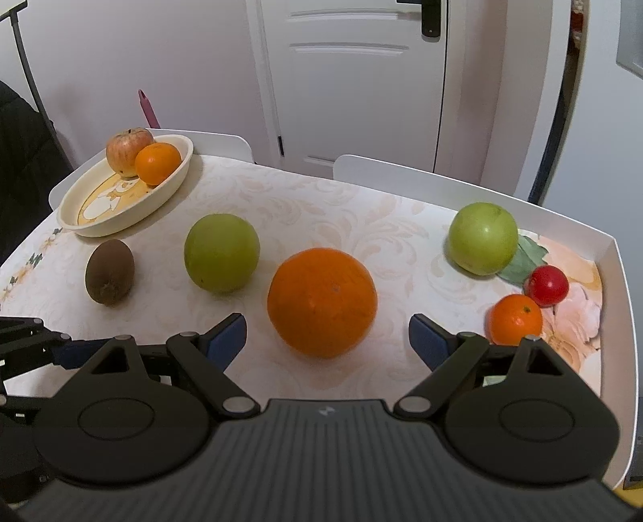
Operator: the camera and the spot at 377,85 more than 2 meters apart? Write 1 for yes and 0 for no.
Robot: 0
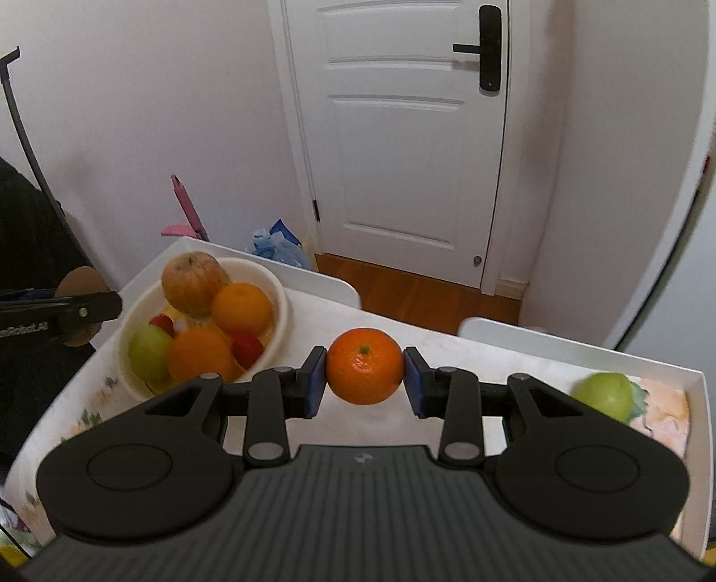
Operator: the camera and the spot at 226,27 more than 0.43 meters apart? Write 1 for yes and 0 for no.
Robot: 1
